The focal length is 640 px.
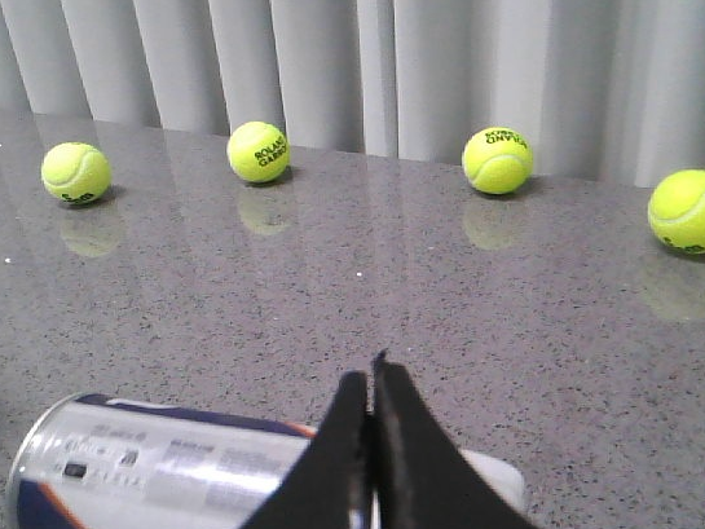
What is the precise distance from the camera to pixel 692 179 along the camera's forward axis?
49.8 cm

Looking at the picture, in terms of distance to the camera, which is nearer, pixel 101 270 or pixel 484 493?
pixel 484 493

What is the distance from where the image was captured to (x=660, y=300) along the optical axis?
1.523ft

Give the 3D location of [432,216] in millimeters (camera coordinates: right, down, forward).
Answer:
(78, -47, 618)

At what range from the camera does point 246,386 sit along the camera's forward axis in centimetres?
41.3

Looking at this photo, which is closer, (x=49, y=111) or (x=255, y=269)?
(x=255, y=269)

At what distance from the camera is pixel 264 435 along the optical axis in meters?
0.26

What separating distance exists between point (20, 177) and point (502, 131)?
577 millimetres

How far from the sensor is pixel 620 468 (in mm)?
334

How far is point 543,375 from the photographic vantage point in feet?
1.32

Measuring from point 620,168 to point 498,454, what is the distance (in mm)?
439

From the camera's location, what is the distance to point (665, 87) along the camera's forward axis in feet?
1.97

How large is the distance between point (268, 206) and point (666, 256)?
0.38m

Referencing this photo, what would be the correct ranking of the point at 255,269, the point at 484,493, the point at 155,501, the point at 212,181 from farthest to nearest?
1. the point at 212,181
2. the point at 255,269
3. the point at 155,501
4. the point at 484,493

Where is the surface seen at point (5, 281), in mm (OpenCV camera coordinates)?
(-298, 14, 559)

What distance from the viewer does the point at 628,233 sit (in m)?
0.56

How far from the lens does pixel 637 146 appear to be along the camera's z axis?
2.142 feet

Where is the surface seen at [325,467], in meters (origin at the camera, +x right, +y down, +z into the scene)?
(-0.003, 0.026, 0.082)

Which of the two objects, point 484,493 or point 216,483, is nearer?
point 484,493

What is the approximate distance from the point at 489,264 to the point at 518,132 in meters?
0.22

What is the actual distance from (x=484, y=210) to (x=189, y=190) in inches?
12.99

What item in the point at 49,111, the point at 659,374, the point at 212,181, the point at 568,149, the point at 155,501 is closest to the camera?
the point at 155,501

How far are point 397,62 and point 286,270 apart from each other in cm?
30.1
